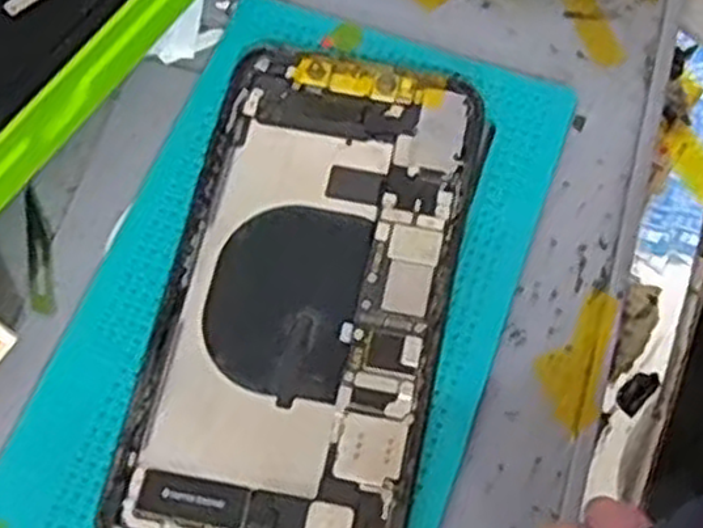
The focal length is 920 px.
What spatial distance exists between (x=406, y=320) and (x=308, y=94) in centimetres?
7.6

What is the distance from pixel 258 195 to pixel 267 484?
0.081 meters

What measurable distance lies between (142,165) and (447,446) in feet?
0.400

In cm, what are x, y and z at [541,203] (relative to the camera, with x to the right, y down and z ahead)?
(5.6, -1.8, 26.7)

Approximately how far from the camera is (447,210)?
0.259m

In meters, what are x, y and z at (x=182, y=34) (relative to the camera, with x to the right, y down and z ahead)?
(-0.052, -0.072, 0.294)

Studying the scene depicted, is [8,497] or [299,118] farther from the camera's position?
[299,118]

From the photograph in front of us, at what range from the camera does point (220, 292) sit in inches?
10.15

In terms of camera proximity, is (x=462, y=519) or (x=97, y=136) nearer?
(x=462, y=519)

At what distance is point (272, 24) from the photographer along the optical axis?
28.8 centimetres

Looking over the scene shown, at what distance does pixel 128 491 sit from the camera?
0.779 ft

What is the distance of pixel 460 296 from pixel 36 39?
136mm

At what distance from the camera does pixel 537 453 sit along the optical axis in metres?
0.242

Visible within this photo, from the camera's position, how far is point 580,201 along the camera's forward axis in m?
0.268

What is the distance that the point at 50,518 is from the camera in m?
0.242

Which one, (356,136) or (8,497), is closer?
(8,497)

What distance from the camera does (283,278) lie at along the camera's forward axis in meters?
0.258

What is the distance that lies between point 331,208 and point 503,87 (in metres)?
0.065

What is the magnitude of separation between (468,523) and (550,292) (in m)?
0.068

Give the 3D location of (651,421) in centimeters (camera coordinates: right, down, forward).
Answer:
(8.4, 4.4, 25.0)

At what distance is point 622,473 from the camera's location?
24.7cm
